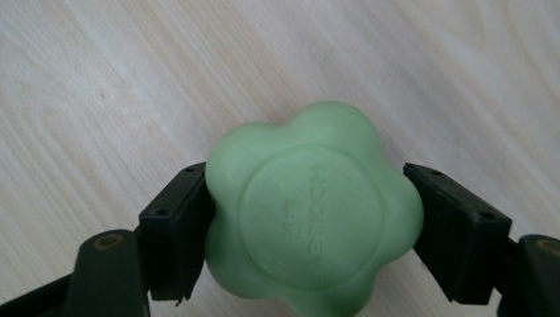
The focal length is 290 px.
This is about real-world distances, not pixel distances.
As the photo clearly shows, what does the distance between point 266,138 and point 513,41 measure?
0.125 meters

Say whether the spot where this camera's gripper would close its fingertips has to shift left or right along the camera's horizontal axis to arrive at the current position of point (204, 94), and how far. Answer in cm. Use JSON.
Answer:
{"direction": "left", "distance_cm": 4.2}

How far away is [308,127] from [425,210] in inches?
1.70

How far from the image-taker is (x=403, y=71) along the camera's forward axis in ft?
0.406

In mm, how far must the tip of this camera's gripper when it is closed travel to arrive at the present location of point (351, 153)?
45

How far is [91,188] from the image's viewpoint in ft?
0.415

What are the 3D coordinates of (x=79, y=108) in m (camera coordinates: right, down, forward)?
(-0.088, -0.022, 0.126)

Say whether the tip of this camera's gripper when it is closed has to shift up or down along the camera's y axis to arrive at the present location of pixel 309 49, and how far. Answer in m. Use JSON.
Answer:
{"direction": "up", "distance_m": 0.053}

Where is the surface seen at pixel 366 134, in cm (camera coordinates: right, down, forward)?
(2.2, -0.6, 7.2)

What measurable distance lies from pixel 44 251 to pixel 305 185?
131 mm

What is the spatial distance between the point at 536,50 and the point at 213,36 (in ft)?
0.460

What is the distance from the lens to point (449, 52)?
12.3 centimetres

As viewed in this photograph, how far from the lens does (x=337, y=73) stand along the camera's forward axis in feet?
0.408

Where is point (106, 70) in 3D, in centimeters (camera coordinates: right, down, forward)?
(-7.6, -3.8, 12.5)

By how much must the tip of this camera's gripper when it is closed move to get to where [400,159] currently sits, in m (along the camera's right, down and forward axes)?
(0.045, -0.006, 0.014)

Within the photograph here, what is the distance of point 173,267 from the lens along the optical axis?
6.6cm

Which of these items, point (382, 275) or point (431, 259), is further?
point (382, 275)

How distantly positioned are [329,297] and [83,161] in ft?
0.387

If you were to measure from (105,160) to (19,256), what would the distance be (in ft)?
0.191

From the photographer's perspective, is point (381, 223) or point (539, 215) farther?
point (539, 215)

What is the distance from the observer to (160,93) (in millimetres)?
125

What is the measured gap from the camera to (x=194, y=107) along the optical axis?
125 mm

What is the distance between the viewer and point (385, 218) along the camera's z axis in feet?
0.231

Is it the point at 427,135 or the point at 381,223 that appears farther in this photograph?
the point at 427,135

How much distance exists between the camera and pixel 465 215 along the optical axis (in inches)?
2.63
